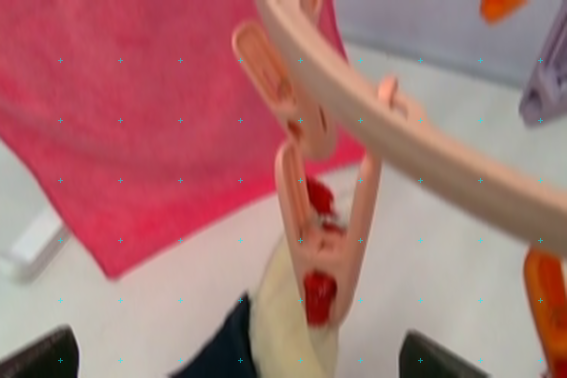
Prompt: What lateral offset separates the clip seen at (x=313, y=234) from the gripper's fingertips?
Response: 2.5 cm to the right

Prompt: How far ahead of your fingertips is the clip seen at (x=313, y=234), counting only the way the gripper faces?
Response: approx. 5.4 cm

